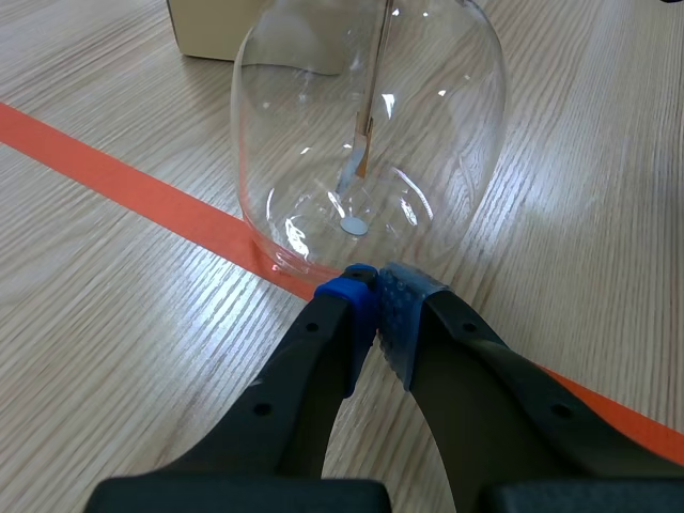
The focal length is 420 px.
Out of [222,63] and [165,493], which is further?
[222,63]

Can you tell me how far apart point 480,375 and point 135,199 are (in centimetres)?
16.4

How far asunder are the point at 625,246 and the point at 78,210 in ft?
0.794

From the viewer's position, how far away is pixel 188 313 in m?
0.155

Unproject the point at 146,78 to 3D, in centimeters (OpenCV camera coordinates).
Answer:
(-11.0, -10.3, 23.0)

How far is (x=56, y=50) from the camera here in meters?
0.237

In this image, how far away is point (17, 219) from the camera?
0.565ft

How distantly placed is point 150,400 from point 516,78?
0.263m

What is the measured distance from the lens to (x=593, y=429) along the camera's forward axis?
0.063m

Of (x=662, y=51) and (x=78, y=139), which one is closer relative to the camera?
(x=78, y=139)

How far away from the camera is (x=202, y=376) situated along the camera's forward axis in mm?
142

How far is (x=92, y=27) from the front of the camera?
253 mm

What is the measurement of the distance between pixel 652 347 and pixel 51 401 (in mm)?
217

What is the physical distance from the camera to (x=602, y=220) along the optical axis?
0.648ft

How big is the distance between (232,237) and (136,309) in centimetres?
4.6

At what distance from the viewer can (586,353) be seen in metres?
0.159

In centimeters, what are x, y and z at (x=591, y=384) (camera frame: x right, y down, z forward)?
(9.0, 4.3, 15.2)

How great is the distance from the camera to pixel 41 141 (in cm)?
19.7

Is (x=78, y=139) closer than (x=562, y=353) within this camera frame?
No

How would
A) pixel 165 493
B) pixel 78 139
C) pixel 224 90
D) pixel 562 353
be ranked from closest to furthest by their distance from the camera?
1. pixel 165 493
2. pixel 562 353
3. pixel 78 139
4. pixel 224 90

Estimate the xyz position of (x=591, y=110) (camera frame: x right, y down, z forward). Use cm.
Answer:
(14.5, -9.2, 24.6)

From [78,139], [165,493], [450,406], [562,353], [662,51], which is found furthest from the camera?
[662,51]

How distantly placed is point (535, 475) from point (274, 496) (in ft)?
0.142
